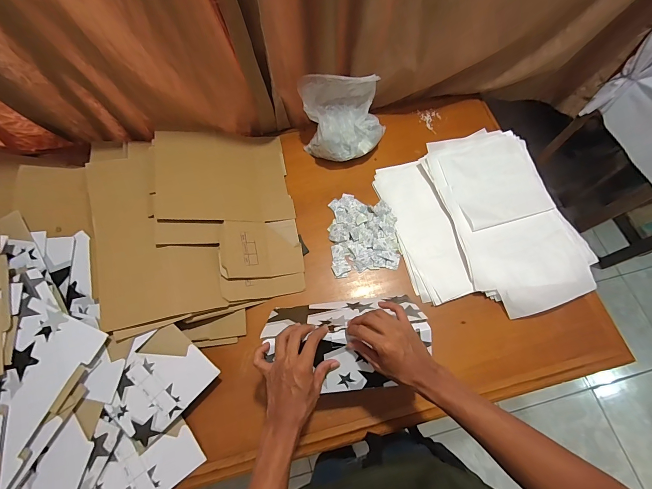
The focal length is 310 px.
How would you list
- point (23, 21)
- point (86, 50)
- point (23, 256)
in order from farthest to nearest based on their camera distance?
point (23, 256) > point (86, 50) > point (23, 21)

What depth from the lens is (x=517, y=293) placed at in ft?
2.213

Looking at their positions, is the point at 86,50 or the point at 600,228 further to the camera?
the point at 600,228

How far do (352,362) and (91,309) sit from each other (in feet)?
1.741

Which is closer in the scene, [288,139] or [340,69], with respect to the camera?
[340,69]

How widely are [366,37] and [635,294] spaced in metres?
1.681

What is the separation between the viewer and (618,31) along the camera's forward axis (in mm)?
762

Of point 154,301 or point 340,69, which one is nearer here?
point 154,301

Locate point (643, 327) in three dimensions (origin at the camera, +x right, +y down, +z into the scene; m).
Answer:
(1.456, 0.379, 1.420)

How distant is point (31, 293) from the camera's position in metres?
0.579

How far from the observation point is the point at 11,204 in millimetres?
681

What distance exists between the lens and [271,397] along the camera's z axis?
45.8cm

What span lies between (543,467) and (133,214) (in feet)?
2.598

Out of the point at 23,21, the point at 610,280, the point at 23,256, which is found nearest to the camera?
the point at 23,21

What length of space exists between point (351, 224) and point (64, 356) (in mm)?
617

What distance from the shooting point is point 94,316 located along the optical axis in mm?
610

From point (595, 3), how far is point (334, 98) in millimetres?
609

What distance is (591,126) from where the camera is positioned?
4.836ft

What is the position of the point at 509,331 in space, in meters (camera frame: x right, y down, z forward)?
(0.395, 0.186, 0.667)

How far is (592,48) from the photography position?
2.702 feet

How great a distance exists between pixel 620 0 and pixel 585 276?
0.624 m

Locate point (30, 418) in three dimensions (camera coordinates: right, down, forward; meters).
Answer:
(-0.504, 0.296, 0.531)

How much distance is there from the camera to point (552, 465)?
1.185ft
